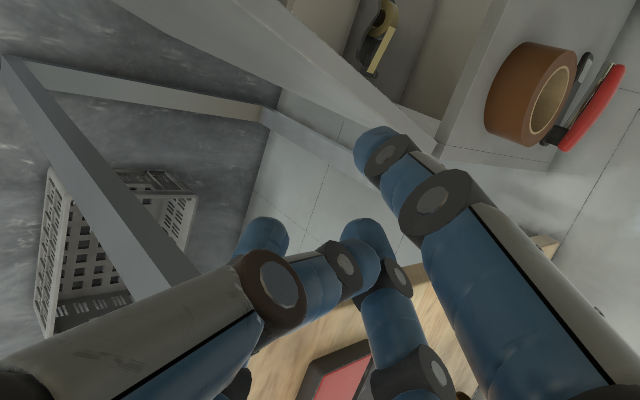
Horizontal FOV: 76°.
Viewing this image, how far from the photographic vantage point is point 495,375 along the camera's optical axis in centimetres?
6.2

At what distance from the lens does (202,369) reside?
71mm

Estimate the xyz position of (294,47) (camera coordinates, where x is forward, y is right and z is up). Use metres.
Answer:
(0.275, -0.017, 0.102)

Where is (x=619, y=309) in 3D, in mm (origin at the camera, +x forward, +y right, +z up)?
(687, 500, -183)

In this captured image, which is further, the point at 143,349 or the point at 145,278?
the point at 145,278

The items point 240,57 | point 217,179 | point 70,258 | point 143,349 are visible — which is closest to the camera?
point 143,349

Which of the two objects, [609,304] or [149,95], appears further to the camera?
[149,95]

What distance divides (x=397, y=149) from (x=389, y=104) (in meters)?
0.247

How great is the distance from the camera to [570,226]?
73.5cm

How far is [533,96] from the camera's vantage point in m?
0.446

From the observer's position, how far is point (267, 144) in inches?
52.52

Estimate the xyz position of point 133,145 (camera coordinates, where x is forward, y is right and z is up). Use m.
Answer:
(1.053, -0.478, 0.140)

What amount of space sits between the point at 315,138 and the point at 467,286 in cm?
101.4

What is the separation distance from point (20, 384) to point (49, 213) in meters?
1.081

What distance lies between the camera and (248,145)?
1.293 m

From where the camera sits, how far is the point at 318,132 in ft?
3.845

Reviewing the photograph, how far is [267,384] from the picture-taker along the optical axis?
0.288m

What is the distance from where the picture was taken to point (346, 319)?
322mm

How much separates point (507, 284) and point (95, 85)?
1.026m

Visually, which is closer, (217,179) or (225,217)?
(217,179)

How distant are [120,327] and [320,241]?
111.1cm

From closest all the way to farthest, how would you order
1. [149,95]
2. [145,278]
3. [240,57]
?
[145,278] < [240,57] < [149,95]

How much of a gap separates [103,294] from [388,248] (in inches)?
47.70
